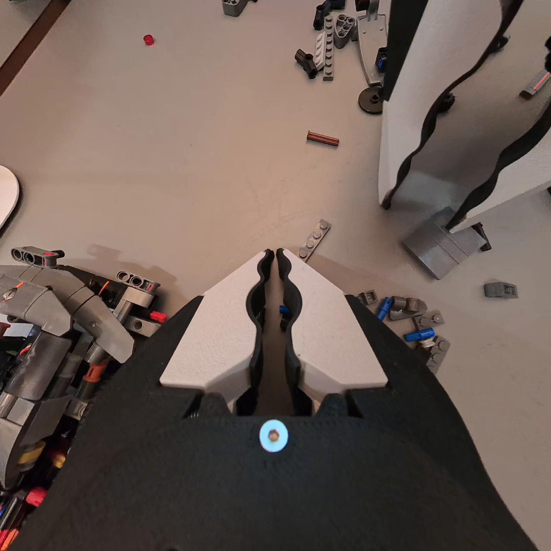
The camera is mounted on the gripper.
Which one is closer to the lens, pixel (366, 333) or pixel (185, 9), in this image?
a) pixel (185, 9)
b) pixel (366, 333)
b
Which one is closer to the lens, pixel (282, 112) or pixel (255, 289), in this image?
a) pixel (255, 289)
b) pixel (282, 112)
a
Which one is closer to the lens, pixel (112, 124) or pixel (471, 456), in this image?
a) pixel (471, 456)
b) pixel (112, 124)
a
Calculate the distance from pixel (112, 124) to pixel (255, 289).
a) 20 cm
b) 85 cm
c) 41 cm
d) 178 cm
a
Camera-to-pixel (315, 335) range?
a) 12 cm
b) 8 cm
b
